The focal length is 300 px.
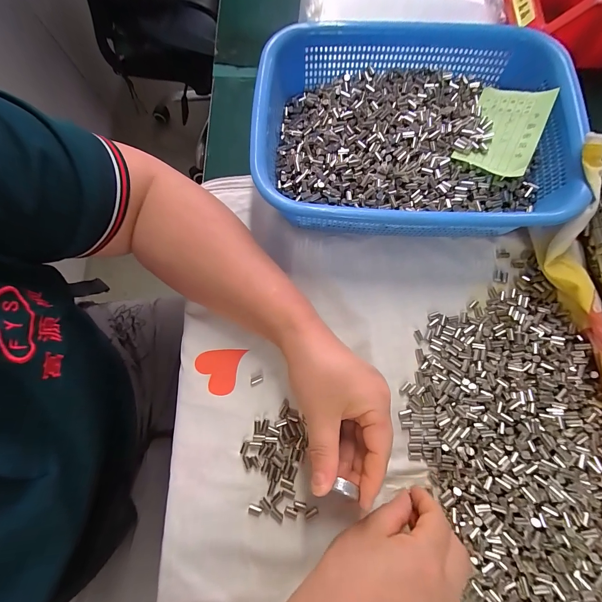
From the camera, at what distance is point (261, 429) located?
271mm

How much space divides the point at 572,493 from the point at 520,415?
6.2 centimetres

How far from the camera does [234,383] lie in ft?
0.932

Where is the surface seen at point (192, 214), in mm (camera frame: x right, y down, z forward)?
(-92, -74, 256)

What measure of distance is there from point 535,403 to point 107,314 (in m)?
0.526

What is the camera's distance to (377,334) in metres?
0.289

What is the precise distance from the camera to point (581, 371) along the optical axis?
0.261 m

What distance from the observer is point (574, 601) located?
0.227 m

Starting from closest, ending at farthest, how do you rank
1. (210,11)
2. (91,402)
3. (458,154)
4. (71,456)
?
(71,456) < (91,402) < (458,154) < (210,11)

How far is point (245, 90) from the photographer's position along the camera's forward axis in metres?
0.370

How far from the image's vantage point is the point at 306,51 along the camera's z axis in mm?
301

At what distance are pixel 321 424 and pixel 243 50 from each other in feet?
1.677

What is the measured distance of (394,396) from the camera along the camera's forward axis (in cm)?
27.9

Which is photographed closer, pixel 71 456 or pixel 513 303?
pixel 71 456

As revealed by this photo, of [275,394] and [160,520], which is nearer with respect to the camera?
[275,394]

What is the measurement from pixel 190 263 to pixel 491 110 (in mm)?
325

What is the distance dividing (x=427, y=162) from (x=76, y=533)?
17.65 inches

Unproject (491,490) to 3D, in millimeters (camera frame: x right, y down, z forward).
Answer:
(152, 151, 244)

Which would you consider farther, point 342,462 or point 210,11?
point 210,11

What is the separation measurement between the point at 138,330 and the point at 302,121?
35.1 cm

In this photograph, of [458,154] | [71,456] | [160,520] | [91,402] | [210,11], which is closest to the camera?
[71,456]

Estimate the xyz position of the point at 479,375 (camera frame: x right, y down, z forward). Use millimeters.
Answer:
(160, 67, 272)

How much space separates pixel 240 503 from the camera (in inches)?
10.20
